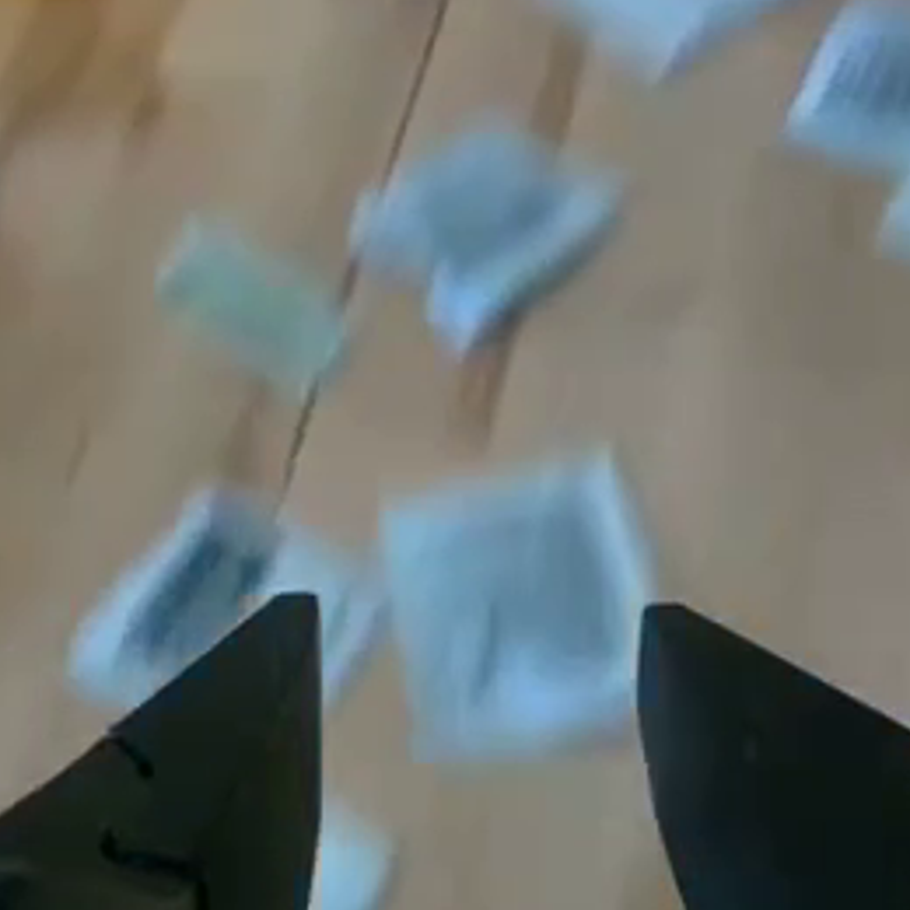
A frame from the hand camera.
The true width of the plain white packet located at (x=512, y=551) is 5.1 cm.
